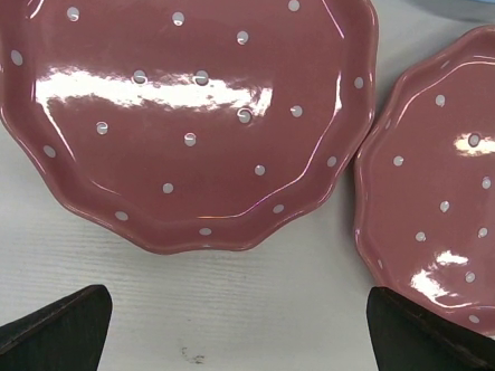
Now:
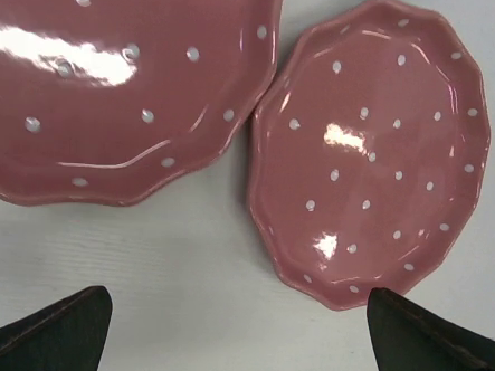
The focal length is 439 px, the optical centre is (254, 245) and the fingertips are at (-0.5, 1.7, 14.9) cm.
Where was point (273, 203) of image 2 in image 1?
[380, 238]
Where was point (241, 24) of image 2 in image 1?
[338, 78]
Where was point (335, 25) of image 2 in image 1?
[435, 61]
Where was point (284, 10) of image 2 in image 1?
[379, 59]
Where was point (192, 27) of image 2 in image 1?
[295, 87]
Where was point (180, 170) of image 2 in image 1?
[290, 215]
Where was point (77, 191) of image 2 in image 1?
[204, 240]
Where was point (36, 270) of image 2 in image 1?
[174, 305]
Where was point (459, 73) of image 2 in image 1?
out of view
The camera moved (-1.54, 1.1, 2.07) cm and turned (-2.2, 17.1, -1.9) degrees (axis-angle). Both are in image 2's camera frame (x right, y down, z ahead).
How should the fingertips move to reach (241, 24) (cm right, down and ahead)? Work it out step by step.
In image 1: (338, 78)
Lens distortion: small
Without the rotation = (338, 78) rotated by (2.2, -17.1, 1.9) degrees = (212, 62)
Disparity in y = 62 - 24 = 38 px
Pixels from centre = 62 - 245 = -183 px
Depth = (focal length * move down - pixels from centre * move ahead) / disparity = (439 * 1.1 - (-183) * 2.07) / 38 = (482.9 - (-378.81)) / 38 = 861.71 / 38 = 22.7 cm
Right of the camera ~ -0.7 cm
Down from the camera ~ -11.6 cm
Offset = (right, down, depth) - fingertips = (-0.7, -11.6, 22.7) - (-0.5, 1.7, 14.9) = (-0.2, -13.3, 7.8) cm
Between the fingers? no
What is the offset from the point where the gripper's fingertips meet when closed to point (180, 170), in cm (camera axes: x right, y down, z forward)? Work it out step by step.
In image 1: (290, 215)
Lens distortion: small
Without the rotation = (290, 215) rotated by (2.2, -17.1, 1.9) degrees = (159, 196)
Disparity in y = 196 - 170 = 26 px
Pixels from centre = 196 - 245 = -49 px
Depth = (focal length * move down - pixels from centre * move ahead) / disparity = (439 * 1.1 - (-49) * 2.07) / 26 = (482.9 - (-101.43)) / 26 = 584.33 / 26 = 22.5 cm
Right of the camera = (x - centre x) * depth / focal length = (180 - 254) * 22.5 / 439 = -3.8 cm
Down from the camera = (y - centre y) * depth / focal length = (170 - 245) * 22.5 / 439 = -3.8 cm
Offset = (right, down, depth) - fingertips = (-3.8, -3.8, 22.5) - (-0.5, 1.7, 14.9) = (-3.3, -5.5, 7.6) cm
Between the fingers? no
